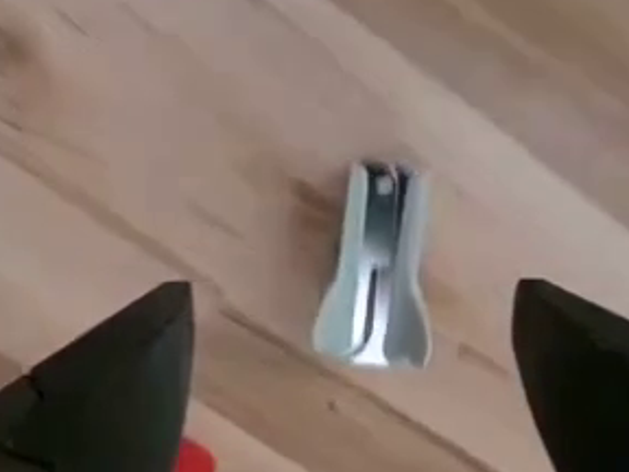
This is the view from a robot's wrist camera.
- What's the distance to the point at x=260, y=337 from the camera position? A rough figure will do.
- 227 mm
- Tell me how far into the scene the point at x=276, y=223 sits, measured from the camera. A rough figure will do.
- 206 mm
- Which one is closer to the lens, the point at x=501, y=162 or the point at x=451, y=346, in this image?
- the point at x=501, y=162
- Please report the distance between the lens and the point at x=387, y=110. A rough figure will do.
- 186 mm
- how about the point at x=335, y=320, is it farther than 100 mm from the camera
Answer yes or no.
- yes
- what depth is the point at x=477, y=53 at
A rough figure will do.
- 176 mm
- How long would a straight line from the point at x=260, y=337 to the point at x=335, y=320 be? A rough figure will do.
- 44 mm
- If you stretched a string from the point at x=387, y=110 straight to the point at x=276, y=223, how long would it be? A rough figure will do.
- 47 mm
